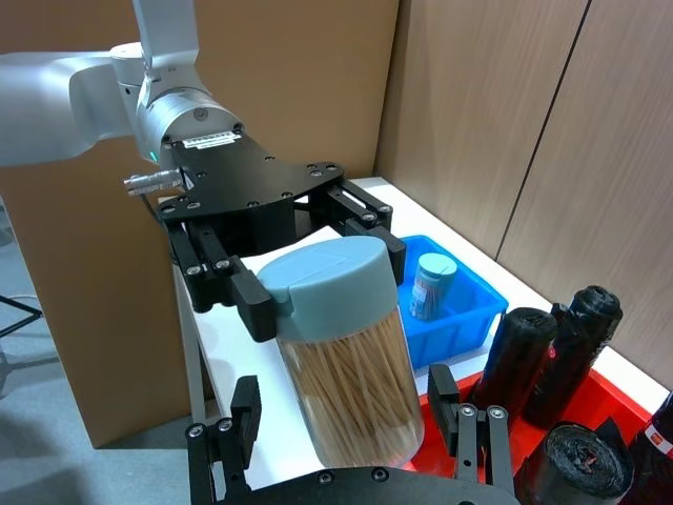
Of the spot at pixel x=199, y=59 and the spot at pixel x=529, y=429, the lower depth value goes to the spot at pixel x=529, y=429.
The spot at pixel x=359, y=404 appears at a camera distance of 14 cm.
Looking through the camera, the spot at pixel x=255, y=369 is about 45 cm away.
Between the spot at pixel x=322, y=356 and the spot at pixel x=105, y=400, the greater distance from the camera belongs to the spot at pixel x=105, y=400.
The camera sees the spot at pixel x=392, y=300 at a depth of 15 cm.
